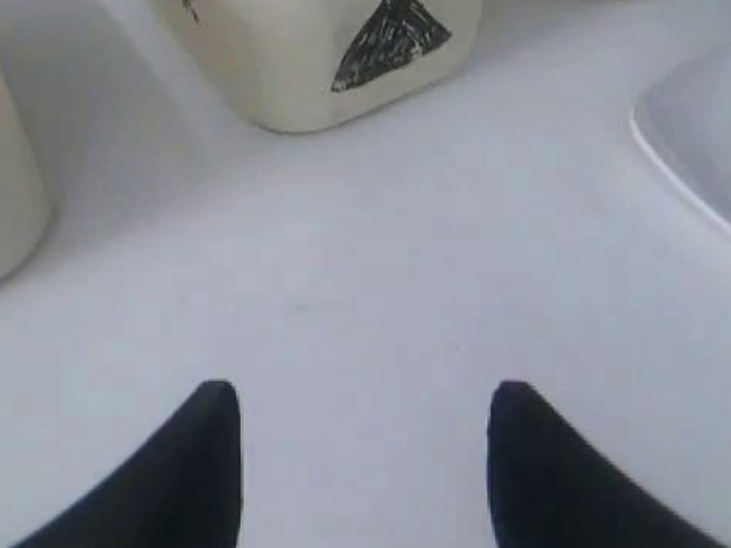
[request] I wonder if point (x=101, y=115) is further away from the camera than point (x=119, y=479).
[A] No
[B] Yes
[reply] B
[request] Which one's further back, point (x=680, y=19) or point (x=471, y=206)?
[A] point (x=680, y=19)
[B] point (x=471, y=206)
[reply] A
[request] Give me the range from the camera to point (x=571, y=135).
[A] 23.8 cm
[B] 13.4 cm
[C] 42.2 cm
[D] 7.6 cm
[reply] C
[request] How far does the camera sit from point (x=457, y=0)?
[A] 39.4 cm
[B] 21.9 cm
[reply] A
